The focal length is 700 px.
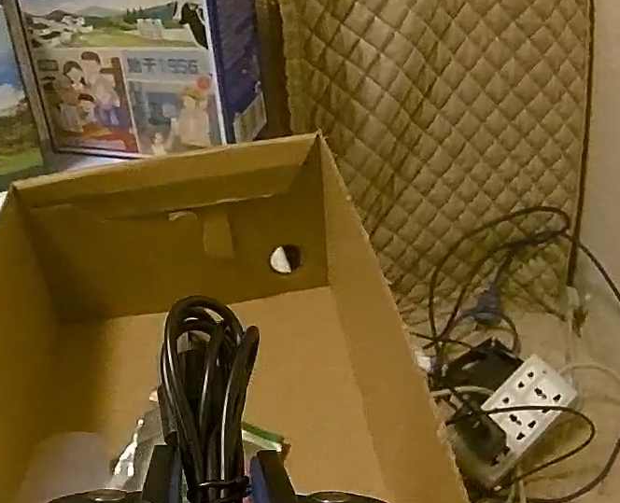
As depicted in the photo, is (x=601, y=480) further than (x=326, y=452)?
Yes

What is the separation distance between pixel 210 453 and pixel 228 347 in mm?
27

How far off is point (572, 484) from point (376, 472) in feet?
1.474

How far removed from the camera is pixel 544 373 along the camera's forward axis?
76.2 cm

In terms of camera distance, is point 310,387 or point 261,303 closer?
point 310,387

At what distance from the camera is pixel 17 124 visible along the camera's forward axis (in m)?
0.645

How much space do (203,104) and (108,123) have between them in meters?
0.115

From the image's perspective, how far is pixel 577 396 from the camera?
0.745 metres

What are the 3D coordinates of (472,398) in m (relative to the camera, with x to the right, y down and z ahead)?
(0.191, 0.166, 0.785)

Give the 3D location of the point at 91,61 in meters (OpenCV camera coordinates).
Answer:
(-0.211, -0.192, 0.652)

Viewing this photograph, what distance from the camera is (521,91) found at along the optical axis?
0.823 meters

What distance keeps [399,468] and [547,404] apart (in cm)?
45.6

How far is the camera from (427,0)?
2.435ft

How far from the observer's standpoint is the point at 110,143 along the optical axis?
0.705 m

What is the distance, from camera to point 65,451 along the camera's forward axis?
0.381 meters

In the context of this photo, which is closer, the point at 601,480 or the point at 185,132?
the point at 185,132

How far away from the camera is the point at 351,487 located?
385mm

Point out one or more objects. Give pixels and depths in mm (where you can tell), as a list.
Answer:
- coiled black cable (208, 391)
- quilted chair (442, 74): 786 mm
